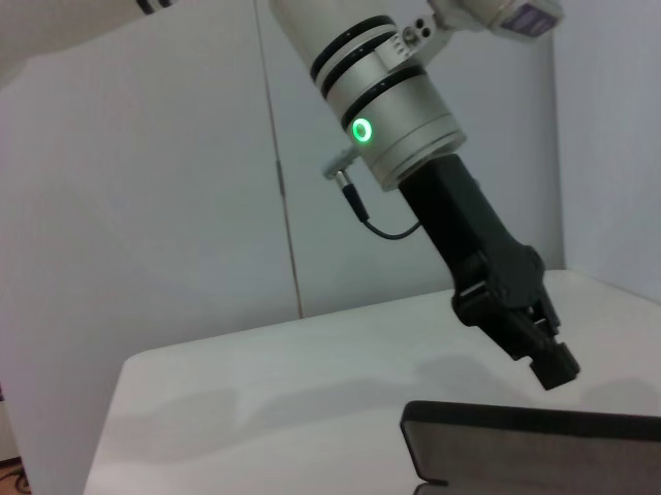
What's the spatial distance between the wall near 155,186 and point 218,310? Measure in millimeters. Looks like 180 mm.
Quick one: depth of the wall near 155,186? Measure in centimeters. The camera is 76.7 cm from the wall near 155,186.
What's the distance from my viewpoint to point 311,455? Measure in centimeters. Around 51.2 cm.
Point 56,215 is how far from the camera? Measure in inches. I'd estimate 29.6 in.
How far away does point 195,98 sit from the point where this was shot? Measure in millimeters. I'd say 751 mm.
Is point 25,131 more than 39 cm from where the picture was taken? yes
